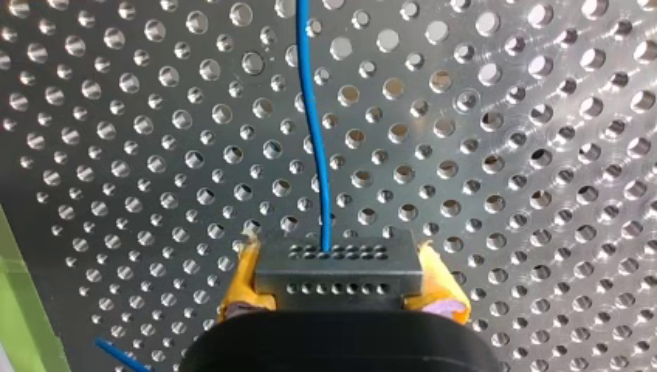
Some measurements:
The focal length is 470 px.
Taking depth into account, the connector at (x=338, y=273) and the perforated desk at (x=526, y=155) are 13.5cm apart.
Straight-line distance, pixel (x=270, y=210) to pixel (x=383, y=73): 8.8cm.
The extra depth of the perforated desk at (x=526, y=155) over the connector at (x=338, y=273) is 9.8cm.
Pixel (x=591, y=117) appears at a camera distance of 20.0cm.
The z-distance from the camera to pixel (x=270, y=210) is 23.9cm.
